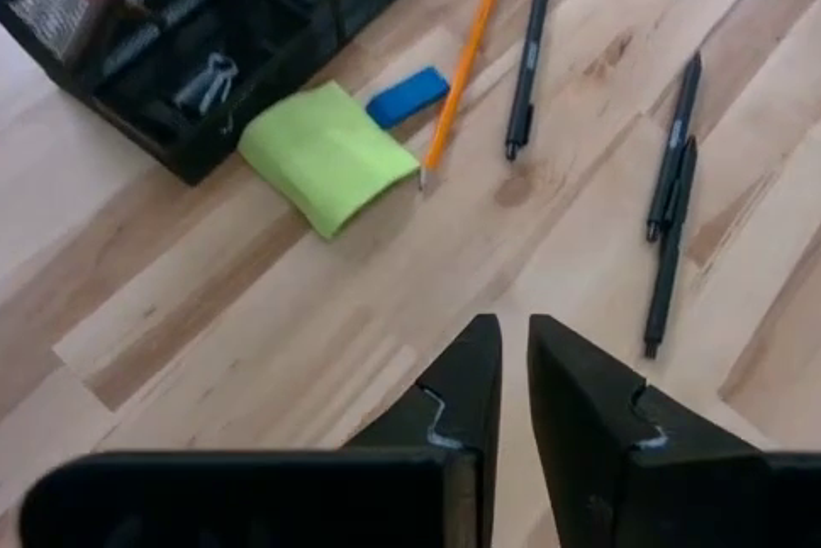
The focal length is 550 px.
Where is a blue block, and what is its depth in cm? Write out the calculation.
Location: (423, 89)
Edge pixels: (372, 117), (441, 77)
Size in the image = sqrt((441 - 372)^2 + (117 - 77)^2) = 80 px
Physical size: about 4.9 cm
Depth = focal length * physical size / size in the image = 550 * 4.9 / 80 = 33.7 cm
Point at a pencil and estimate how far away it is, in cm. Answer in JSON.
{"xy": [472, 46], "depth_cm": 34.4}
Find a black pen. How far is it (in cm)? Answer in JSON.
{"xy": [516, 139], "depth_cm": 32.2}
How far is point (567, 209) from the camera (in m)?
0.317
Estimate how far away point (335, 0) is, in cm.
29.4
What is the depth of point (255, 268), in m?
0.281
